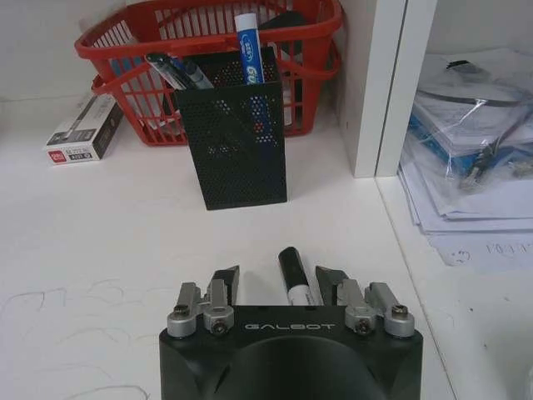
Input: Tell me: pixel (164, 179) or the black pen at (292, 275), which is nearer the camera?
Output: The black pen at (292, 275) is in front.
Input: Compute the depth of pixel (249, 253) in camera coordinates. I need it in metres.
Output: It's 0.251 m away.
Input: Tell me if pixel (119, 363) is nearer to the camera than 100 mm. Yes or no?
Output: No.
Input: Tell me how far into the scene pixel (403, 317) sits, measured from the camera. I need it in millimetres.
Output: The depth is 120 mm.
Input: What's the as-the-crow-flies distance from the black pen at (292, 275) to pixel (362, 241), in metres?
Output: roughly 0.068 m
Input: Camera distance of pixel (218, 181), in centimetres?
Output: I'd estimate 26.8 cm.
